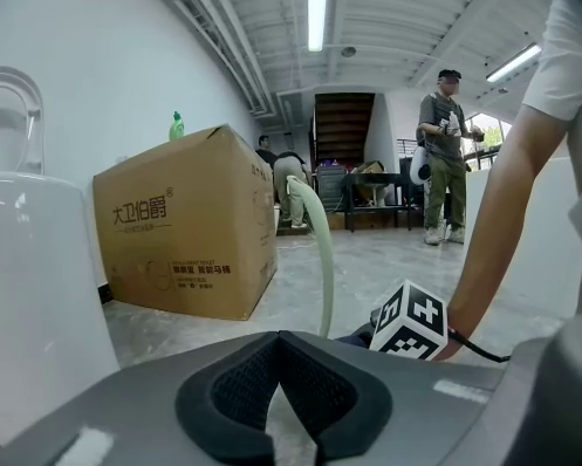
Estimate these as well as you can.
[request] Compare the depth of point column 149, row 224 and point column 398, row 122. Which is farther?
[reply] point column 398, row 122
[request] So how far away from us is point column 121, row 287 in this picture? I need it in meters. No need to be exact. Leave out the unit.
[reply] 0.61
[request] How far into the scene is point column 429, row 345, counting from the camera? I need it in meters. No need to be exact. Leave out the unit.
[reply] 0.14
